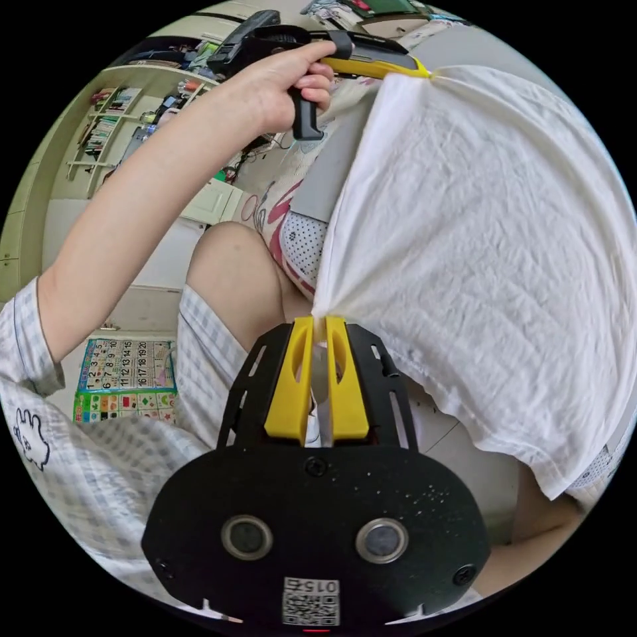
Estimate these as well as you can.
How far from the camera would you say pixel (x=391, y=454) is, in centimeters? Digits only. 4.7
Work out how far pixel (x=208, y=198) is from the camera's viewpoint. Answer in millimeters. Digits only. 1568
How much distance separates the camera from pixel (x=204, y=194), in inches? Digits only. 59.7
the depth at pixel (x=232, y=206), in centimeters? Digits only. 180.7
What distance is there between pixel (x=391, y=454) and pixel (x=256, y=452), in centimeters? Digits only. 4.1
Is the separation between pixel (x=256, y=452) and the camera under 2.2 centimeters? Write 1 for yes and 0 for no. 0
